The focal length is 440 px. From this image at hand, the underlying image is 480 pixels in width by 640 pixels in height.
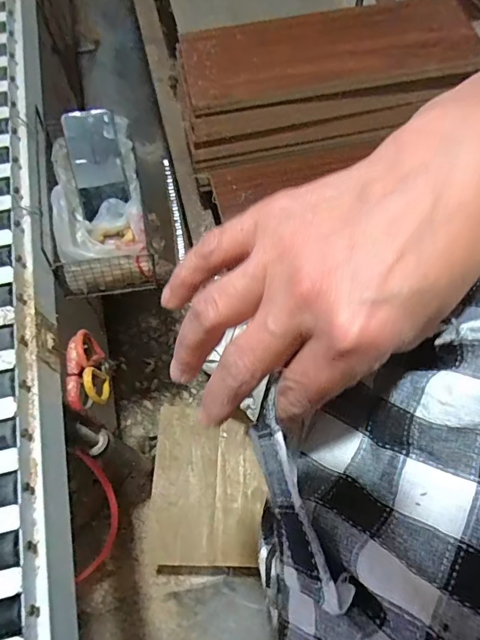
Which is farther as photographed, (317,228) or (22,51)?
(22,51)

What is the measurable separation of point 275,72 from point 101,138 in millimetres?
285

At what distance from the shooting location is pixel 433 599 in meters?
0.153

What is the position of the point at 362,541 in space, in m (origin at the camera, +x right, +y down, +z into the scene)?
(0.048, 0.087, 0.171)

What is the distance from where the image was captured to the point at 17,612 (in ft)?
1.175

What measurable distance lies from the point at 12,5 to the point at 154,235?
909 millimetres

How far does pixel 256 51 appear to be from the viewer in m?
0.701

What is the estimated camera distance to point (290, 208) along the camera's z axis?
17.0 centimetres

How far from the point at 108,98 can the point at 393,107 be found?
1442 millimetres

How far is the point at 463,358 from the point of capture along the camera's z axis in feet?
0.618

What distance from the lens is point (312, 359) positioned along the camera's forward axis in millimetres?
166

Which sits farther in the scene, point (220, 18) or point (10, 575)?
point (220, 18)

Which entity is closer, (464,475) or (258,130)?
(464,475)

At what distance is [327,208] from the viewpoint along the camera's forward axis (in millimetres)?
166

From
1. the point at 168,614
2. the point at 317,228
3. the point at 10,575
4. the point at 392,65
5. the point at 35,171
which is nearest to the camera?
the point at 317,228

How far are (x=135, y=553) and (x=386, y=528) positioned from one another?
119.1cm

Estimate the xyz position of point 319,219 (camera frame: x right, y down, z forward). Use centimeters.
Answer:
(3.0, -3.8, 16.5)

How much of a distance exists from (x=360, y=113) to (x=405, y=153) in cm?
64.6

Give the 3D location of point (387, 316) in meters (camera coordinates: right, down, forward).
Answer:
(0.051, -0.001, 0.151)

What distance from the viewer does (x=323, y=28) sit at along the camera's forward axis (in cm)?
70.5

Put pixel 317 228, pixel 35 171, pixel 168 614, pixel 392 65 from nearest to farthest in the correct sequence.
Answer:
pixel 317 228 → pixel 35 171 → pixel 392 65 → pixel 168 614

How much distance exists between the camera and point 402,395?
0.197 meters

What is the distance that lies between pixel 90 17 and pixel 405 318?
2345 millimetres
